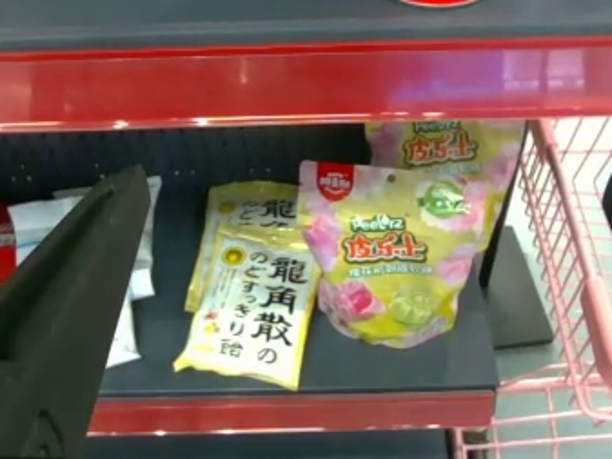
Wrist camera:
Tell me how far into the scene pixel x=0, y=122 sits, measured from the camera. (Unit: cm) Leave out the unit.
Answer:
31.2
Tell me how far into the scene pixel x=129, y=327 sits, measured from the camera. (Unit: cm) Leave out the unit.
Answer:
65.8
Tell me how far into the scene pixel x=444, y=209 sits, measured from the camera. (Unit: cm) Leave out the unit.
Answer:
52.8
